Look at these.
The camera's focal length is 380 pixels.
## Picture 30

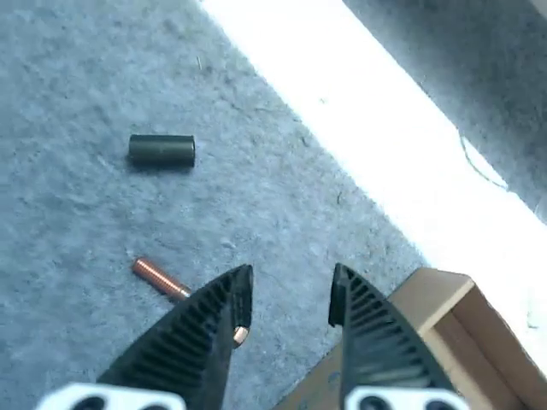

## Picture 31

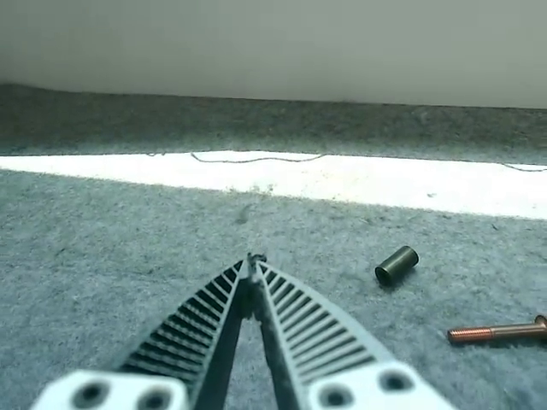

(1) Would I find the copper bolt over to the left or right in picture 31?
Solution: Right.
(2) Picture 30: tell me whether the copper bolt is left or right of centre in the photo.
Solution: Left.
